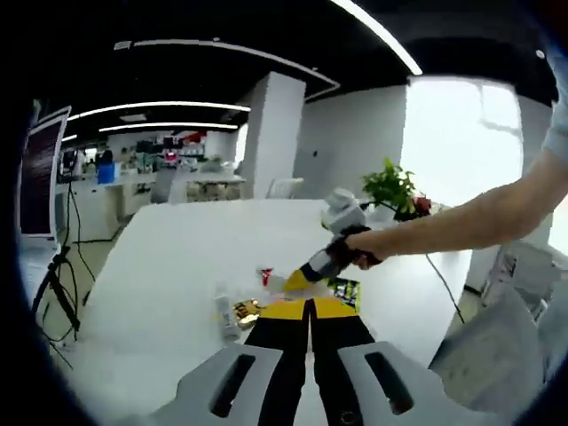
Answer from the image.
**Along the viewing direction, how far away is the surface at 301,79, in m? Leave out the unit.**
2.605

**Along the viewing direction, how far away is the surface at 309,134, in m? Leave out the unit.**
3.334

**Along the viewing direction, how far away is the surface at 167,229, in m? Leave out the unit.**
0.549

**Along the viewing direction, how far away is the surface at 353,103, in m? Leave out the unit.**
2.566

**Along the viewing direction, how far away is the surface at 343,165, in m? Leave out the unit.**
2.848

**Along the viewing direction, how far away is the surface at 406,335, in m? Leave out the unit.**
0.260

